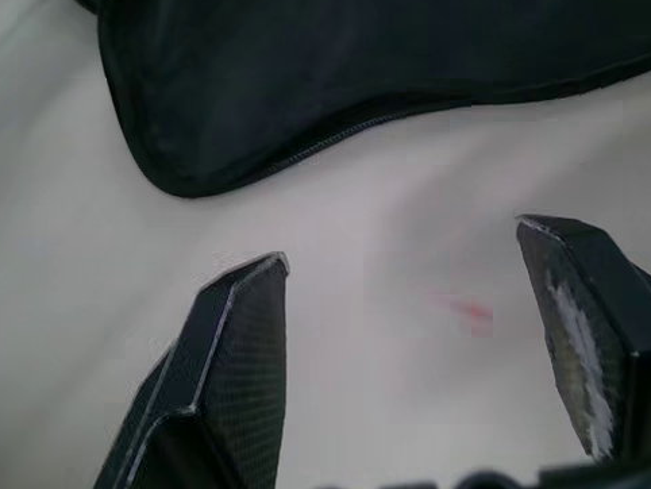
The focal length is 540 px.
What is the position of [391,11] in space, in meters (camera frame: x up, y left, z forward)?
(0.083, -0.023, 0.186)

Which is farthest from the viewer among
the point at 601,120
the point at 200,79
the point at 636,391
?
the point at 200,79

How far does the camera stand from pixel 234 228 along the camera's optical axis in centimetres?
18.1

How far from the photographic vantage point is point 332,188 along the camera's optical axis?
174 mm

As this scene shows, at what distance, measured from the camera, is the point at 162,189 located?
0.20 meters

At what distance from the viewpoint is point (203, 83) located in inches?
8.03

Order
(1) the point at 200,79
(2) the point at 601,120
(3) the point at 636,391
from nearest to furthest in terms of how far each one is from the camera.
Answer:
(3) the point at 636,391, (2) the point at 601,120, (1) the point at 200,79

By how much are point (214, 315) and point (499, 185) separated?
10.8cm

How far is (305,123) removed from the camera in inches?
7.12

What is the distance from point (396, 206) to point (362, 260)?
0.02 metres

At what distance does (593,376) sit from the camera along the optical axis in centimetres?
6.7

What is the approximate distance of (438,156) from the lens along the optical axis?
0.544 feet

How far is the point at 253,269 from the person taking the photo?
0.09 metres

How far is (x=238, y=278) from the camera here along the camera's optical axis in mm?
82

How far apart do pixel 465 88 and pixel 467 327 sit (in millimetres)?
78

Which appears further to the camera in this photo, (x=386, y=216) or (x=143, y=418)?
(x=386, y=216)

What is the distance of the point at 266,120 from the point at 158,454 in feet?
0.46

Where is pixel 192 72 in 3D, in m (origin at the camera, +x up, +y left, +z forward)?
(0.067, 0.052, 0.209)

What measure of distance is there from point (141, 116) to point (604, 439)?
197 mm

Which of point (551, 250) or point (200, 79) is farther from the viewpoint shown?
point (200, 79)

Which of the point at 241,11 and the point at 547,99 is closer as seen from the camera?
the point at 547,99

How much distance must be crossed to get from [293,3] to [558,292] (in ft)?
0.55

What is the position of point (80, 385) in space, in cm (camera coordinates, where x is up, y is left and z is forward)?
(-4.7, 8.1, 18.3)
